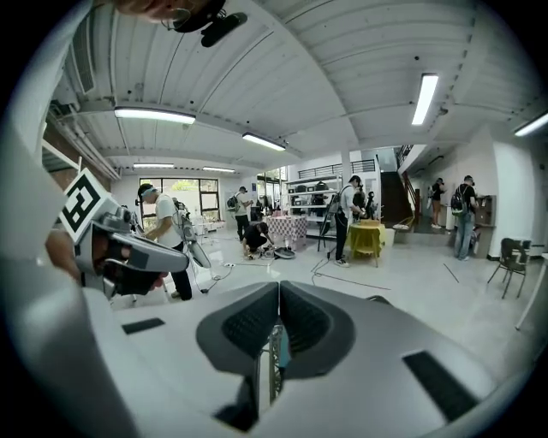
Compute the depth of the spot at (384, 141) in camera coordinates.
2.57 m
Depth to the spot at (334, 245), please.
3.10 m
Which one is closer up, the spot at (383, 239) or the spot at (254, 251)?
the spot at (383, 239)
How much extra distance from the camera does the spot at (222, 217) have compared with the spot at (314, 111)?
3.48 m
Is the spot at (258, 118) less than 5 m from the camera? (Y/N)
Y
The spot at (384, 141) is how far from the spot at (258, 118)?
3.26 m
